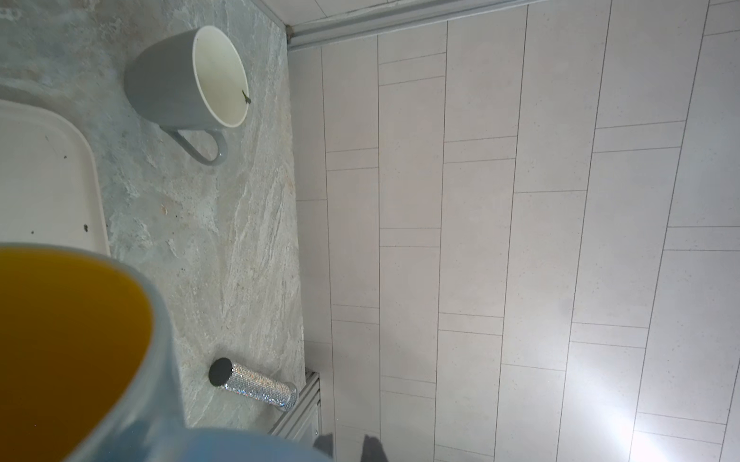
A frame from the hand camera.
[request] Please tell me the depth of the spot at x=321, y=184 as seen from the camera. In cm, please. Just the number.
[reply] 74.2
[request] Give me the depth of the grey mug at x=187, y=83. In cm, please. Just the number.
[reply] 28.4
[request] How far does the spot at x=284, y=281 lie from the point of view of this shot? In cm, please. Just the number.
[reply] 62.1
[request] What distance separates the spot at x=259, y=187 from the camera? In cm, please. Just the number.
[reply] 54.5
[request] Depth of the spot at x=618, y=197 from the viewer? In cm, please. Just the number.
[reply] 62.7
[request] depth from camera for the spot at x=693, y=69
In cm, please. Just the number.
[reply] 59.0
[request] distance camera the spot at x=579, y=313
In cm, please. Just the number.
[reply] 65.9
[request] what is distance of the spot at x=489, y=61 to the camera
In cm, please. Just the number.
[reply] 64.9
